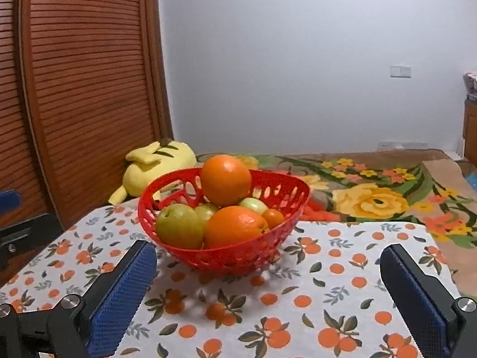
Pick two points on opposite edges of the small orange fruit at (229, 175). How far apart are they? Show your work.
Actual size: about 7.9 cm
Edges: (204, 194), (244, 165)
Size in the image = sqrt((244 - 204)^2 + (194 - 165)^2) = 49 px
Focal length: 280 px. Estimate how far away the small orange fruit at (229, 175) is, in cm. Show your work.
Depth = focal length * actual size / size in the image = 280 * 7.9 / 49 = 45.1 cm
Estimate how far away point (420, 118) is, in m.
2.021
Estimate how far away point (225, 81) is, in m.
2.250
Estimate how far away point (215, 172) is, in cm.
43.3
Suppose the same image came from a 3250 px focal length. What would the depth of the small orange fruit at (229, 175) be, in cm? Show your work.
Depth = focal length * actual size / size in the image = 3250 * 7.9 / 49 = 524.0 cm
